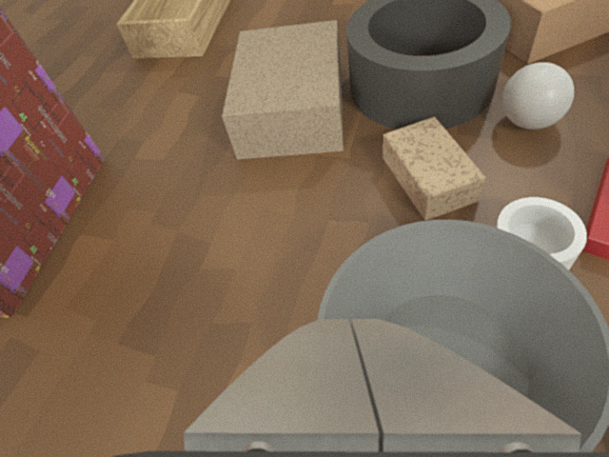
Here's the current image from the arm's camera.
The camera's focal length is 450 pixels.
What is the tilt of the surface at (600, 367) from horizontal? 63°
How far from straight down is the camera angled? 37°
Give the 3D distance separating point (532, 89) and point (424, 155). 8 cm
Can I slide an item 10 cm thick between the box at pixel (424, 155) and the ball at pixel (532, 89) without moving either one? no
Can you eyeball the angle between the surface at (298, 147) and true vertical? 0°
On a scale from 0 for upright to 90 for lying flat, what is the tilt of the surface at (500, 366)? 90°
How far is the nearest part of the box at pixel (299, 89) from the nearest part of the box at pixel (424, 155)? 3 cm
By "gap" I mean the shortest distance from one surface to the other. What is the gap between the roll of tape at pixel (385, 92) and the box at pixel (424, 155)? 1 cm
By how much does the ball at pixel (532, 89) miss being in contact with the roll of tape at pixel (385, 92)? 1 cm
